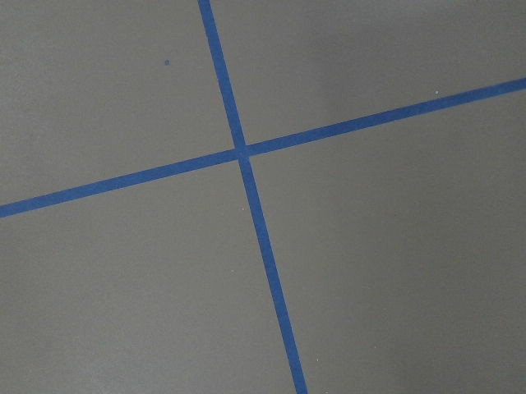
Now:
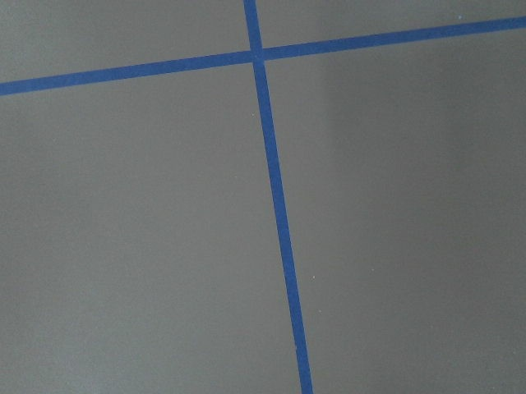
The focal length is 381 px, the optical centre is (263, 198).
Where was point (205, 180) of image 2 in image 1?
[203, 276]
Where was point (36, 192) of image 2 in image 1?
[44, 304]
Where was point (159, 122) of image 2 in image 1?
[153, 226]
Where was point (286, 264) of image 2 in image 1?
[289, 349]
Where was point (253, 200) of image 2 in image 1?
[251, 290]
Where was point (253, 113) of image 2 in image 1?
[243, 207]
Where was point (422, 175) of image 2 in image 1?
[415, 248]
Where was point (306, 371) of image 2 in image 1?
out of view
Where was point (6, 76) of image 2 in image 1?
[7, 198]
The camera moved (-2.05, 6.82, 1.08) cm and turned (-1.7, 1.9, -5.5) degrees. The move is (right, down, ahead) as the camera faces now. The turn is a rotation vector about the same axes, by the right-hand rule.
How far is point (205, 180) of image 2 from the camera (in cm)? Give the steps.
Match in image 1: (203, 276)
Lens distortion: small
Without the rotation = (203, 276) rotated by (1.7, -1.9, 5.5) degrees = (184, 258)
Parallax in y = 258 − 180 = 78 px
Pixels from centre = 258 − 198 = 60 px
Depth = (focal length × move down − pixels from centre × move ahead) / parallax = (381 × 6.82 − 60 × 1.08) / 78 = (2598.42 − 64.8) / 78 = 2533.62 / 78 = 32.5 cm
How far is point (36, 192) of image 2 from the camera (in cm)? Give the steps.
Match in image 1: (44, 304)
Lens distortion: small
Without the rotation = (44, 304) rotated by (1.7, -1.9, 5.5) degrees = (20, 272)
Parallax in y = 272 − 192 = 80 px
Pixels from centre = 272 − 198 = 74 px
Depth = (focal length × move down − pixels from centre × move ahead) / parallax = (381 × 6.82 − 74 × 1.08) / 80 = (2598.42 − 79.92) / 80 = 2518.5 / 80 = 31.5 cm
